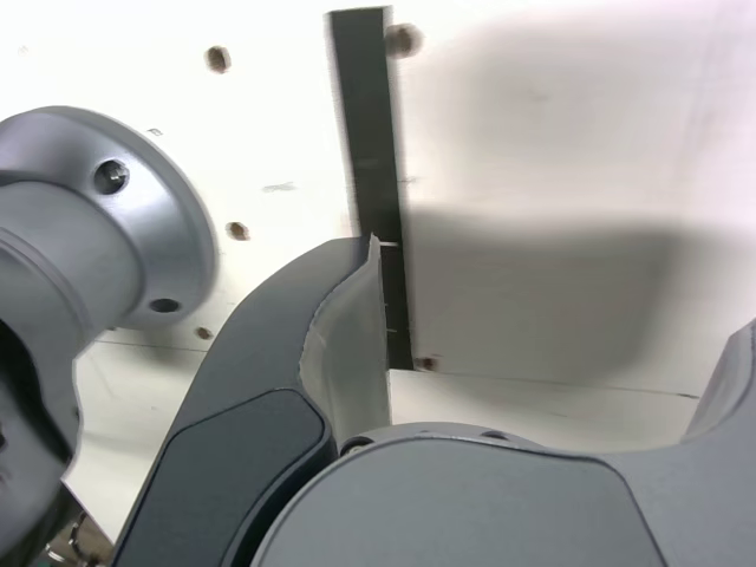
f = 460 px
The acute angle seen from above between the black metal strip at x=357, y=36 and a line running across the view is 84 degrees.
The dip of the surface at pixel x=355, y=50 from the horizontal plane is 1 degree.
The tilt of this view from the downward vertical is 37 degrees.
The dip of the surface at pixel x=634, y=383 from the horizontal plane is 0 degrees.
